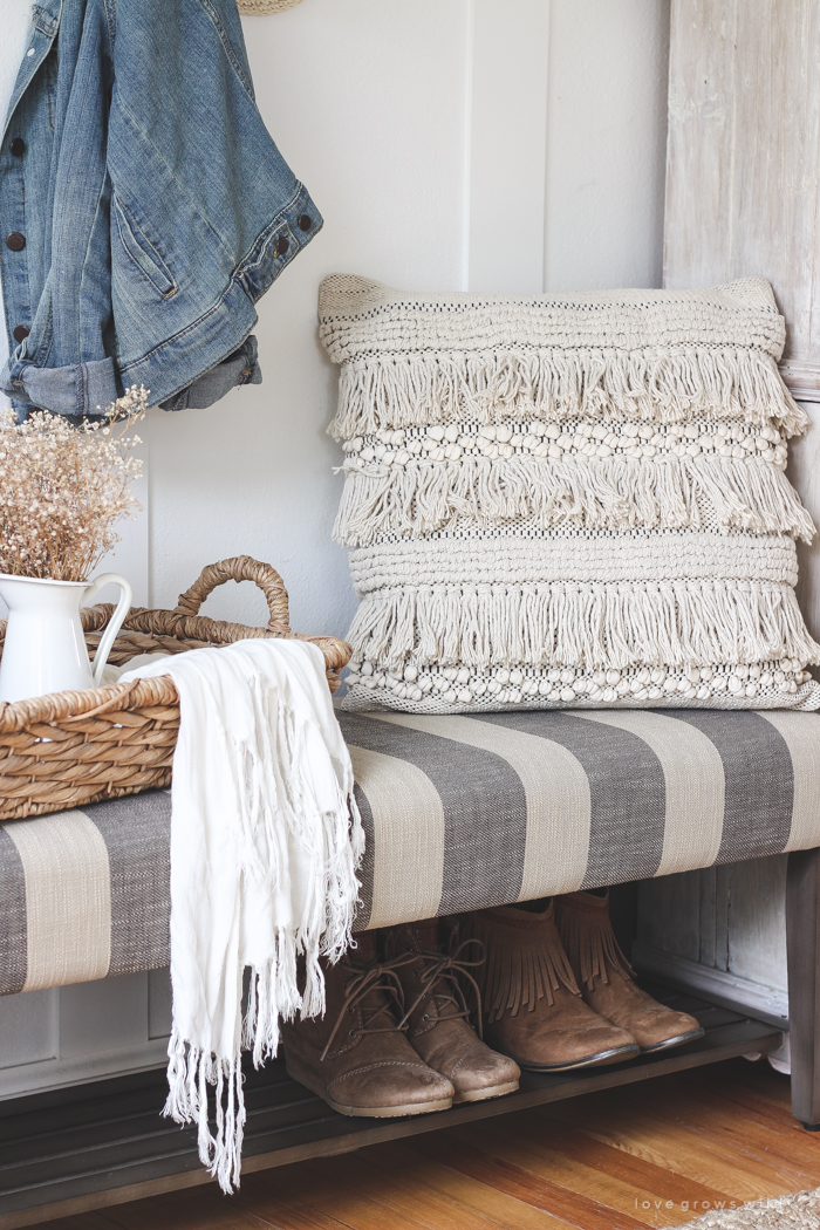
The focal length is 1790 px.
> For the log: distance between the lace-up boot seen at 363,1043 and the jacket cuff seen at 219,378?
Approximately 0.75 metres
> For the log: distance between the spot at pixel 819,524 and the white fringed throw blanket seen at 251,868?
Approximately 0.95 metres
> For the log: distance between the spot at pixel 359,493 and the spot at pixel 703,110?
Approximately 0.74 metres
